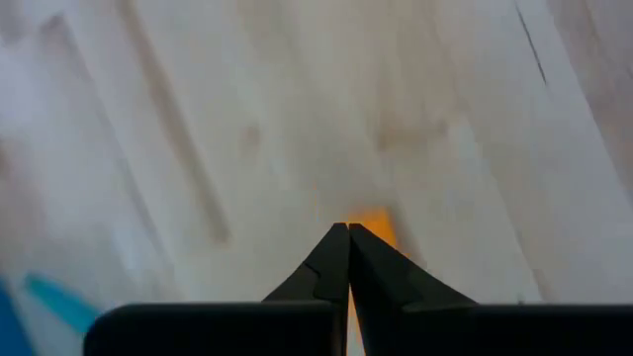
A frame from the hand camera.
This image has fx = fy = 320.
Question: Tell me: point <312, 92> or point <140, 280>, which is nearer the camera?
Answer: point <312, 92>

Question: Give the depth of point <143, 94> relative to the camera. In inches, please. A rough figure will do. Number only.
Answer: 7

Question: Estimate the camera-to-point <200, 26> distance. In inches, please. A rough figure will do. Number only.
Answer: 6

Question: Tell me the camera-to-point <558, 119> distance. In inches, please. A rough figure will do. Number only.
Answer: 5

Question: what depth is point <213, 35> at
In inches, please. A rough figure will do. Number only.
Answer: 6

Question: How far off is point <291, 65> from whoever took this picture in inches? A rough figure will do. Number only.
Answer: 6

